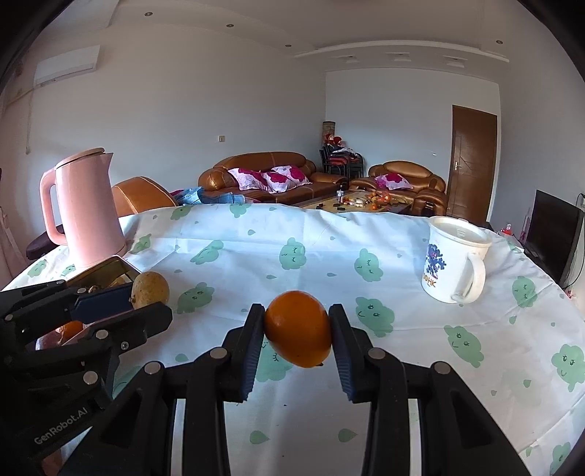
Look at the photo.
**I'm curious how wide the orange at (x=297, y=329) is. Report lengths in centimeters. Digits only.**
3

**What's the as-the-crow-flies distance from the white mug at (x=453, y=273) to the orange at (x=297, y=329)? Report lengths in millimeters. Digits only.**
236

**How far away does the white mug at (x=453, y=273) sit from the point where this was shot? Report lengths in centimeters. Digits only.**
23

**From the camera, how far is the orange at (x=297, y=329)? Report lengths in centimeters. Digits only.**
10

